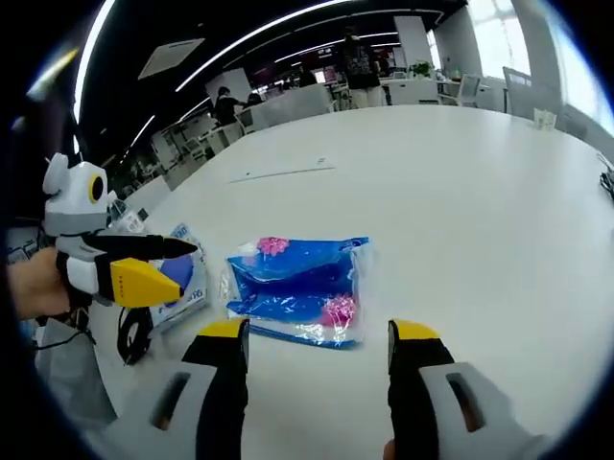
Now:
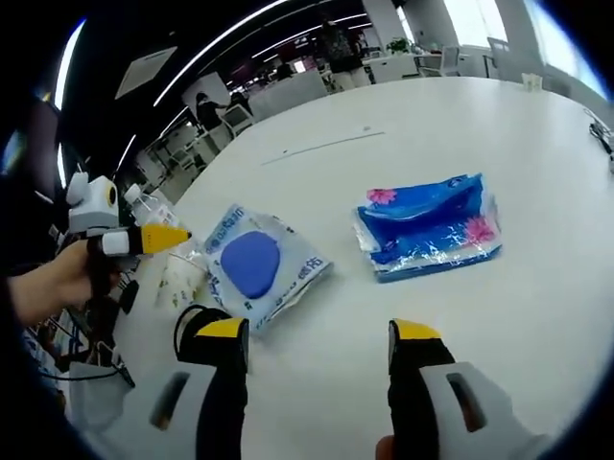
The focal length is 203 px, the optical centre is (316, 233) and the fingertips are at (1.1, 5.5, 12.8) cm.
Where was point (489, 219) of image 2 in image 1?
[356, 303]
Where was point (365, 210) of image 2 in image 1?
[233, 261]
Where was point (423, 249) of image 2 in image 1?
[274, 313]
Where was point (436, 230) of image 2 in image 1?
[303, 296]
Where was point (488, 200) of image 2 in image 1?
[363, 280]
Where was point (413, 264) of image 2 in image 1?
[259, 324]
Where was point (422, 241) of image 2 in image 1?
[279, 304]
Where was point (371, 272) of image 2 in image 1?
[226, 317]
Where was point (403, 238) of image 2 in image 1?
[262, 296]
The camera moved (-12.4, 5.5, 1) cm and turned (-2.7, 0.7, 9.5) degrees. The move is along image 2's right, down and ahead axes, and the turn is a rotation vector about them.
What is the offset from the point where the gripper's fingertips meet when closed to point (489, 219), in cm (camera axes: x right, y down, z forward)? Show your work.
In image 1: (356, 303)
Lens distortion: too large to triangulate
Depth by eye ≈ 14.0 cm
Right of the camera ≈ 16.6 cm
Down from the camera ≈ -1.3 cm
From the fingertips = (right, down, depth) - fingertips = (16.6, -1.3, 14.0) - (1.1, 5.5, 12.8) = (15.5, -6.8, 1.2) cm
Would the fingertips close on that exact spot? no
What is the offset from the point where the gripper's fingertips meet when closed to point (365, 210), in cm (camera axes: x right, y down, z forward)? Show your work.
In image 1: (233, 261)
Lens distortion: small
Corrected for the turn = (233, 261) rotated by (2.7, -0.7, -9.5) degrees = (236, 265)
Parallax in x = 236 - 365 = -129 px
Pixels from centre = 236 - 316 = -80 px
Depth = (focal length × move right - pixels from centre × move ahead) / parallax = (203 × (-12.4) - (-80) × 1) / (-129) = (-2517.2 - (-80)) / (-129) = -2437.2 / (-129) = 18.9 cm
Right of the camera = (x - centre x) × depth / focal length = (365 - 316) × 18.9 / 203 = 4.6 cm
Down from the camera = (y - centre y) × depth / focal length = (210 - 233) × 18.9 / 203 = -2.1 cm
From the fingertips = (right, down, depth) - fingertips = (4.6, -2.1, 18.9) - (1.1, 5.5, 12.8) = (3.5, -7.6, 6.1) cm
Would the fingertips close on that exact spot? no
